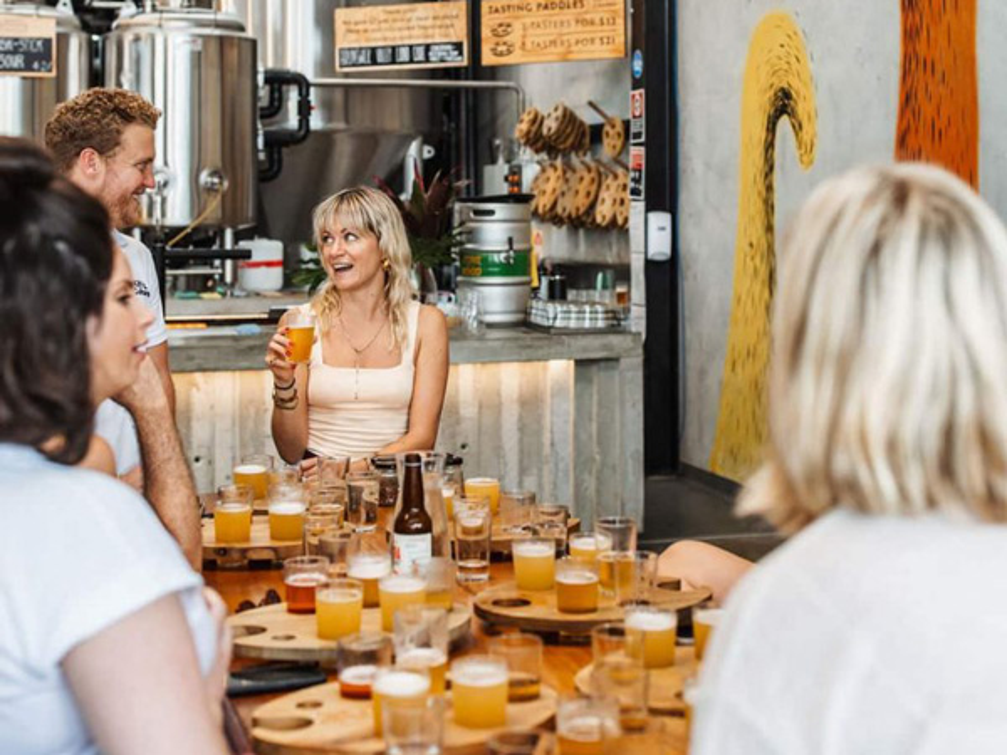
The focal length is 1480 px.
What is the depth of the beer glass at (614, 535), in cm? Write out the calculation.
Edges: (594, 531), (638, 531)
Real size ≈ 8.0 cm
Size in the image = 638 - 594 = 44 px
Depth = focal length * real size / size in the image = 1480 * 8.0 / 44 = 269.1 cm
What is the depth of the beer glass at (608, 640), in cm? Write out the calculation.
Edges: (600, 624), (600, 660)
Real size ≈ 5.0 cm
Size in the image = 660 - 624 = 36 px
Depth = focal length * real size / size in the image = 1480 * 5.0 / 36 = 205.6 cm
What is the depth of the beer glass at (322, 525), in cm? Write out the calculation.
Edges: (320, 502), (320, 554)
Real size ≈ 10.5 cm
Size in the image = 554 - 502 = 52 px
Depth = focal length * real size / size in the image = 1480 * 10.5 / 52 = 298.8 cm
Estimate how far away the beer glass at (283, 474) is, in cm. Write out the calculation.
Edges: (270, 476), (301, 476)
Real size ≈ 7.2 cm
Size in the image = 301 - 270 = 31 px
Depth = focal length * real size / size in the image = 1480 * 7.2 / 31 = 343.7 cm
